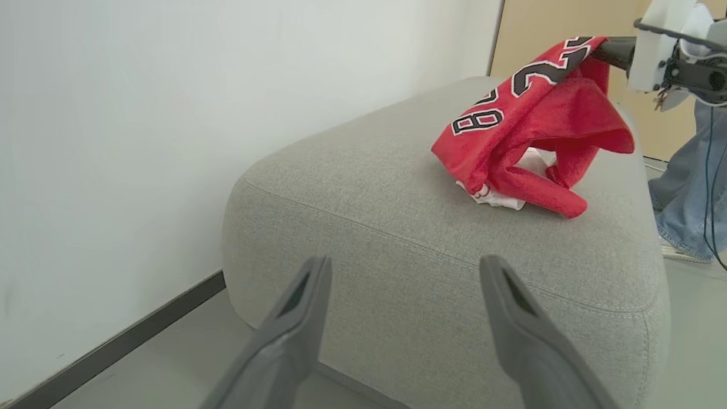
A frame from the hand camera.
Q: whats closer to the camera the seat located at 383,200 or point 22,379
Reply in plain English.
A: Weighing the seat located at 383,200 against point 22,379 for camera distance, the nearer is the seat located at 383,200.
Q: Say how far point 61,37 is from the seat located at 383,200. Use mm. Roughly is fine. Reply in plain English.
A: A straight line from point 61,37 to the seat located at 383,200 would be 439 millimetres long.
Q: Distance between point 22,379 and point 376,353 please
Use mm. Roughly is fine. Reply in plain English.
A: In the real scene, point 22,379 and point 376,353 are separated by 526 millimetres, point to point.
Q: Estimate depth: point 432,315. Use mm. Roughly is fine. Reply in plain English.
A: The camera depth at point 432,315 is 390 millimetres.
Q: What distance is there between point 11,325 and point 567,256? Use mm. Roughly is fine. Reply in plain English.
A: The real-world distance between point 11,325 and point 567,256 is approximately 718 millimetres.
